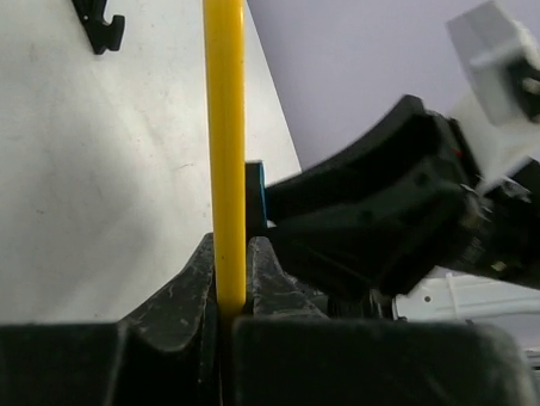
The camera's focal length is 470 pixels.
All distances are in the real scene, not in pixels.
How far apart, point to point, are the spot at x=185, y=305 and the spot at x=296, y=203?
Straight line: 19.2 centimeters.

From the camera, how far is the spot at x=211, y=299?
Maybe 9.3 centimeters.

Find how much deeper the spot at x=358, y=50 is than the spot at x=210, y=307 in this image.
The spot at x=358, y=50 sits 70.0 centimeters further back.

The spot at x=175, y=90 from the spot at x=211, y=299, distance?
Roughly 45.9 centimeters.

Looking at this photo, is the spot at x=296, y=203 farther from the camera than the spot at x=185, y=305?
Yep.

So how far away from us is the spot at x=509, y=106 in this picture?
Approximately 20.1 centimeters.

